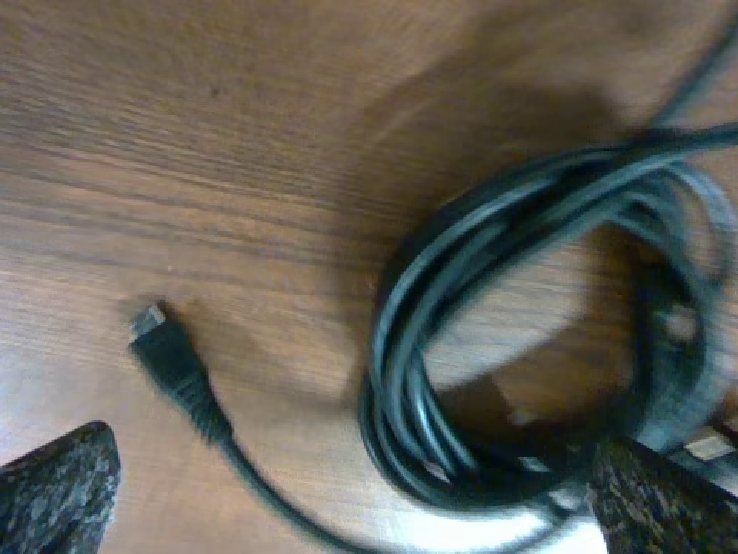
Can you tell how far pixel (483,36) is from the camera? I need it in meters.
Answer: Its depth is about 0.152m.
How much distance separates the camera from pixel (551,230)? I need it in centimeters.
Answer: Looks like 14.4cm.
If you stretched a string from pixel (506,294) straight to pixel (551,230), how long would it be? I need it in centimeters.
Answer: Just about 3.1cm.
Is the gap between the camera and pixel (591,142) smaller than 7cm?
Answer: no
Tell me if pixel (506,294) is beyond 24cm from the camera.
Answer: no
